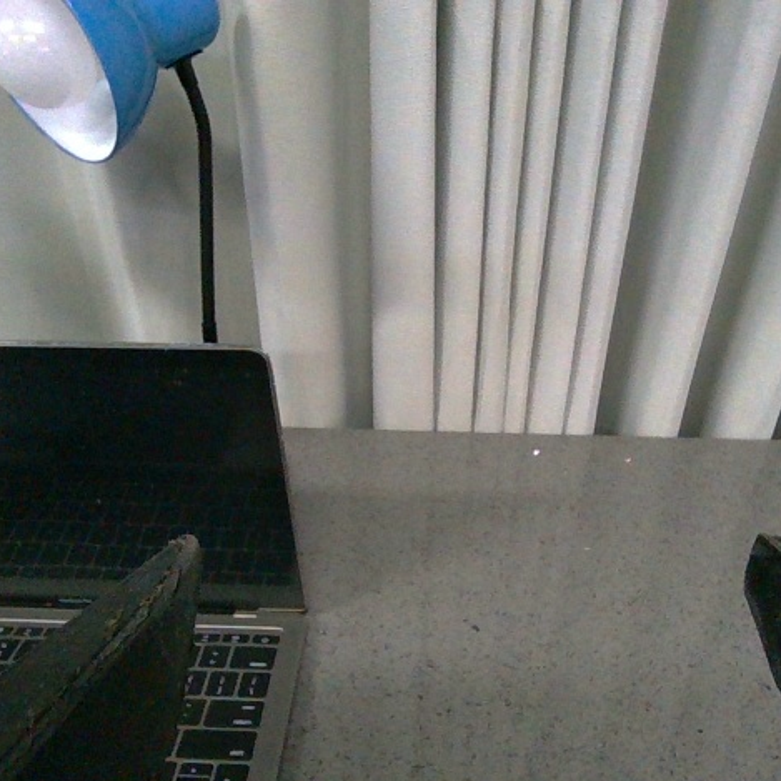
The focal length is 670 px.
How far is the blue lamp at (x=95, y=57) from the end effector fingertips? I'd put it at 366 millimetres.
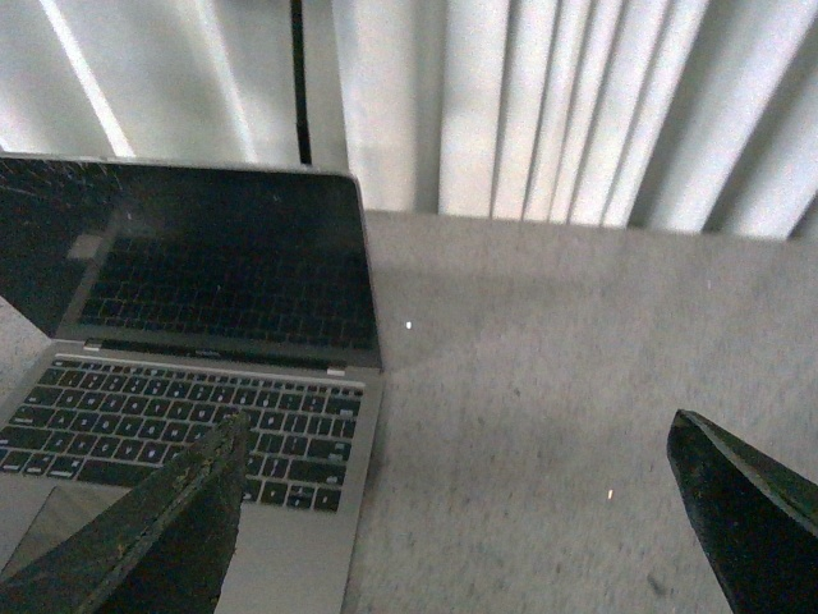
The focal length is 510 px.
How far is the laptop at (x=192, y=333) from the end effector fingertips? I'd put it at 364 millimetres.
